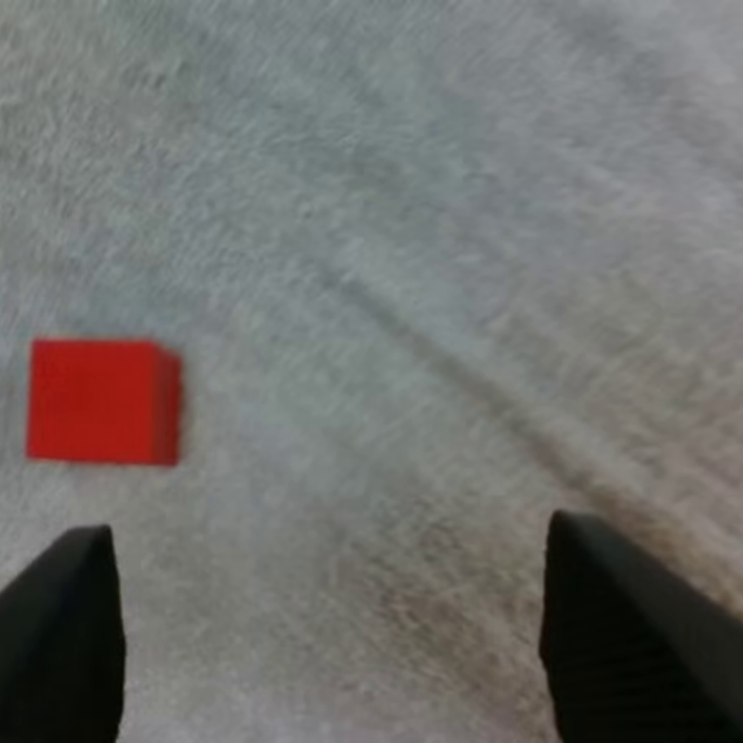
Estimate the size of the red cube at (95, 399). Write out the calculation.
Physical size ≈ 4.9 cm
Opposite edges: (30, 396), (179, 404)
Apparent size = √((179 - 30)² + (404 - 396)²) = 149 px
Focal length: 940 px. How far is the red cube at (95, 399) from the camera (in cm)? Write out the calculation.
Distance = focal length × physical size / apparent size = 940 × 4.9 / 149 = 30.9 cm
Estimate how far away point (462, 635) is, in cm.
30.7
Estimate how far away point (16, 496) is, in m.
0.33
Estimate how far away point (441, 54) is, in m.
0.34
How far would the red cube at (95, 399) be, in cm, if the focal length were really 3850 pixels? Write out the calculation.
Distance = focal length × physical size / apparent size = 3850 × 4.9 / 149 = 126.6 cm
